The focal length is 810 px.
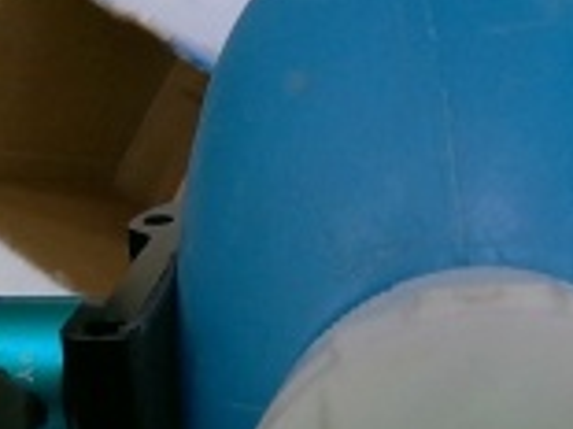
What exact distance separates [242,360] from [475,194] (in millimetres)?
29

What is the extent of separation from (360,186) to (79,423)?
38mm

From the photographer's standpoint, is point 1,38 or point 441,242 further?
point 1,38

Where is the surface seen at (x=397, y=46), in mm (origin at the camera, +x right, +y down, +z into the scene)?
(12, -19, 89)

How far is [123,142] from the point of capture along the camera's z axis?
47.5cm

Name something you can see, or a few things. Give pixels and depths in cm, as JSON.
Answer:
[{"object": "bottle", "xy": [452, 168], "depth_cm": 8.1}, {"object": "box", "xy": [53, 138], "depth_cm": 40.4}]

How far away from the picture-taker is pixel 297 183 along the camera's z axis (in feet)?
0.280

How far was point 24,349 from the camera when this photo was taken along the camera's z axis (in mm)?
88

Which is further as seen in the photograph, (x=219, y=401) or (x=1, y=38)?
(x=1, y=38)

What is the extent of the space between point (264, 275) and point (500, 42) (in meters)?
0.037

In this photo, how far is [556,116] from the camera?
8.3cm

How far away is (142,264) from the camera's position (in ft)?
0.326

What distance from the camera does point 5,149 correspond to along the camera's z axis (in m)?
0.372

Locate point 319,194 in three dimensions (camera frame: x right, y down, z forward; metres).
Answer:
(0.004, -0.002, 0.084)

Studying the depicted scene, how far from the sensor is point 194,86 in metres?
0.474

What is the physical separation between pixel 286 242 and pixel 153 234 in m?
0.038

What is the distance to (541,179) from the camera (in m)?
0.080
